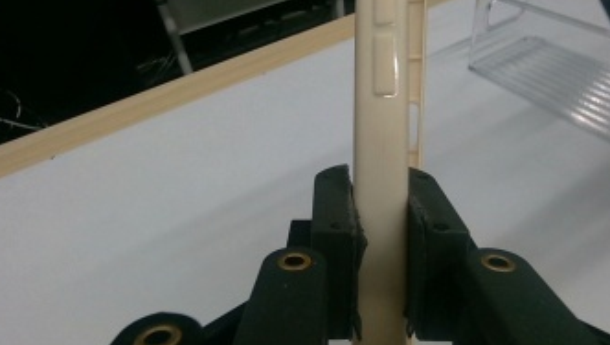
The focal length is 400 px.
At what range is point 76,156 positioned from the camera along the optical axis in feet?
1.18

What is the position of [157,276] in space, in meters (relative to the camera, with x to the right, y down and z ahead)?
(-0.091, 0.064, 0.254)

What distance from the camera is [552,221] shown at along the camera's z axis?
0.23 metres

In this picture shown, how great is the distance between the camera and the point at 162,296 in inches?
9.56

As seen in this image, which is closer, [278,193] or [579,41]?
[278,193]

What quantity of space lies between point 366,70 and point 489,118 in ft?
0.87

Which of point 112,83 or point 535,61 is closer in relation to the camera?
point 535,61

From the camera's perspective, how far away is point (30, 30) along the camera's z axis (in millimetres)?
1195

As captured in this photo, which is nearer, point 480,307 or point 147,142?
point 480,307

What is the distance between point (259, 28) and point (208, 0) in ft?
1.00

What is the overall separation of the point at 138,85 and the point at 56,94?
25.3 cm

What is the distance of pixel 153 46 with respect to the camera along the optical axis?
170.9 centimetres

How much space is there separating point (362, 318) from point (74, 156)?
0.35 meters

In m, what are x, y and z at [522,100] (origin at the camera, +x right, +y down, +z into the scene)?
(0.181, -0.061, 0.318)

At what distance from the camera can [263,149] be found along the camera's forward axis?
32.7cm

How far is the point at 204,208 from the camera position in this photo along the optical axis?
28.9 centimetres

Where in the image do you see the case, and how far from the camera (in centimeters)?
[388, 138], 8.0 centimeters

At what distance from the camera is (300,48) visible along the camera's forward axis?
0.45 metres
